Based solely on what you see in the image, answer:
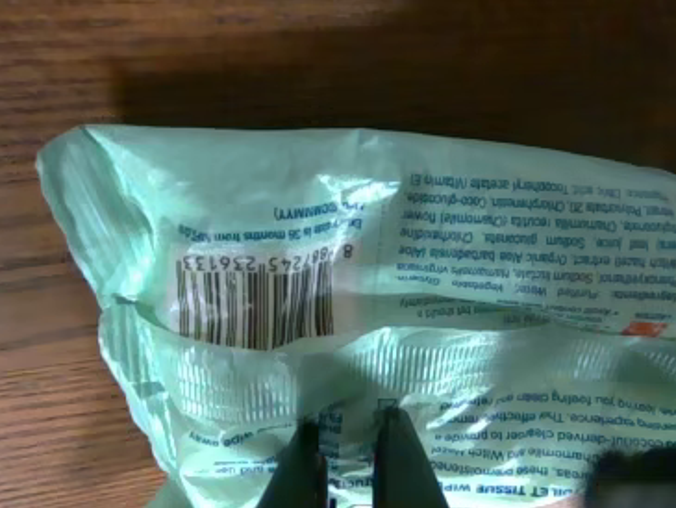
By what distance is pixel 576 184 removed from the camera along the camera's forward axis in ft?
0.282

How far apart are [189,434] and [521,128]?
0.075 meters

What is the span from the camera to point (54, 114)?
0.081m

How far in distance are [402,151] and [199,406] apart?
0.047m

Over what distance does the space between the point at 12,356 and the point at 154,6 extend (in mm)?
59

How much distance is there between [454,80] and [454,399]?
0.167 ft

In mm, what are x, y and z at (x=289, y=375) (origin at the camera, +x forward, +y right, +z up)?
(88, -7, -18)

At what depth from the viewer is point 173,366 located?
87mm

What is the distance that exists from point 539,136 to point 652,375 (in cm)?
4.4

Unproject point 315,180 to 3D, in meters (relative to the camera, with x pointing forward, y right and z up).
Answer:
(0.081, -0.003, 0.010)

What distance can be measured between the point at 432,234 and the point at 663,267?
0.115ft

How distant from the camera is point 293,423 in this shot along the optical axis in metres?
0.090

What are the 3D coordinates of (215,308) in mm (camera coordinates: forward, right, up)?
(84, -17, -8)

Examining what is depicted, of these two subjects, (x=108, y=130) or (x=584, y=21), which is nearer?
(x=108, y=130)

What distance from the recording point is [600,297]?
90 mm

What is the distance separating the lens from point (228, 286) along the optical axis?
84 millimetres

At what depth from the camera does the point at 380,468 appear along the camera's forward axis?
0.272 ft

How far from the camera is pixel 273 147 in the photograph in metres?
0.080

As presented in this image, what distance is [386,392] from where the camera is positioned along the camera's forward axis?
0.303 feet
